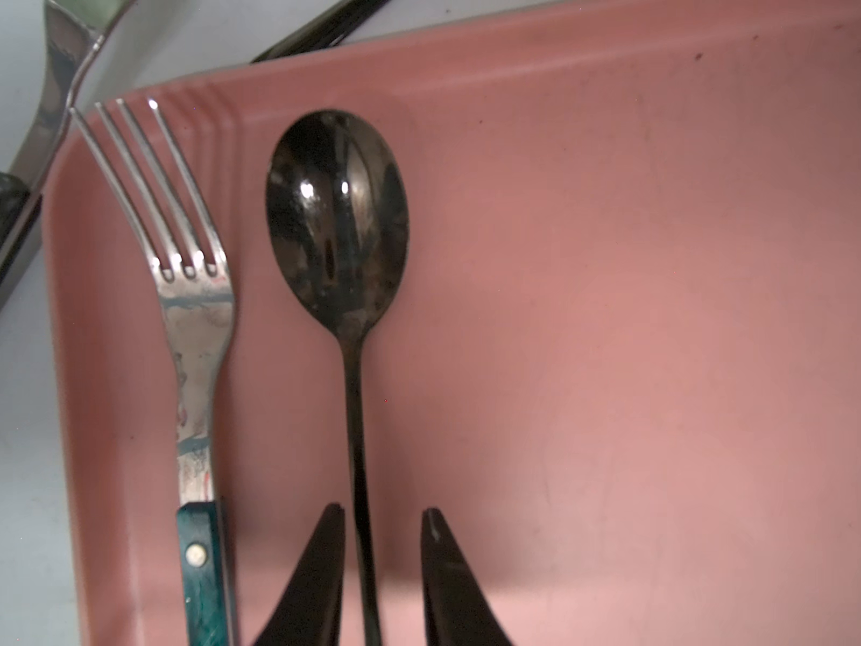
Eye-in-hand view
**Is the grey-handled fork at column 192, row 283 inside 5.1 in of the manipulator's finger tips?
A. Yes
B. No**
A

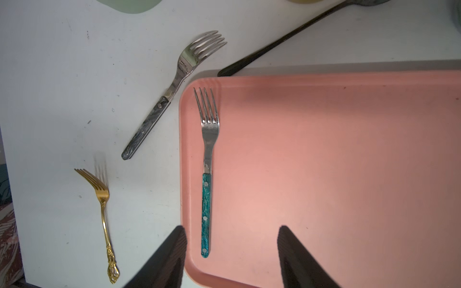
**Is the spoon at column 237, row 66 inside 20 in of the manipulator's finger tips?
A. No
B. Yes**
B

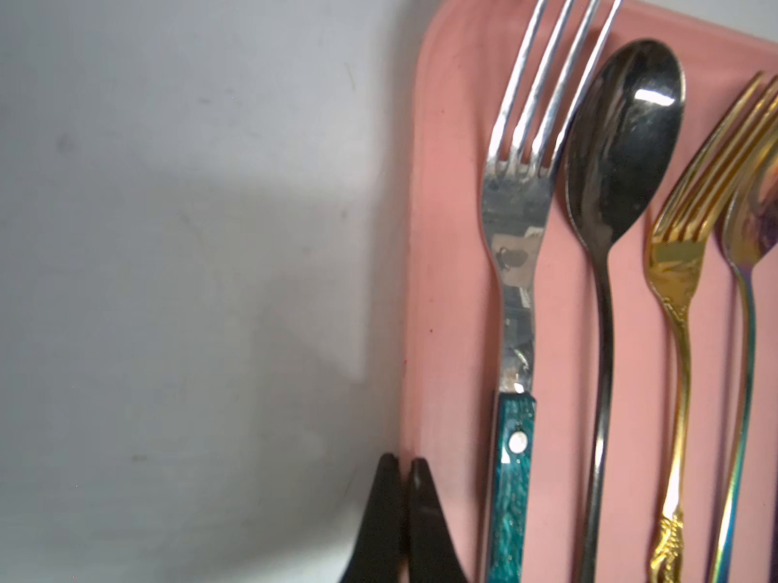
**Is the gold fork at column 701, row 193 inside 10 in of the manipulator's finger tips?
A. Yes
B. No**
A

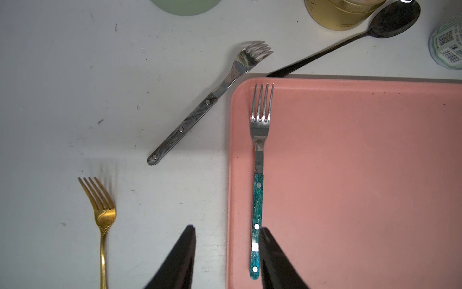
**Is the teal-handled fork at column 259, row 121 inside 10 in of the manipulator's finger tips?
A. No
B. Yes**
B

